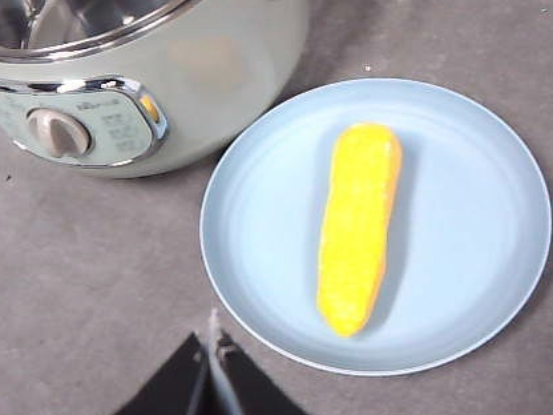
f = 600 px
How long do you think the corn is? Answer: about 0.131 m
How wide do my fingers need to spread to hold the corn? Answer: about 0.036 m
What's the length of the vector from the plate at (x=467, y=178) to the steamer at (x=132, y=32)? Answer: about 0.219 m
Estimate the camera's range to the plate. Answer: about 0.370 m
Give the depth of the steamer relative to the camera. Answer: about 0.321 m
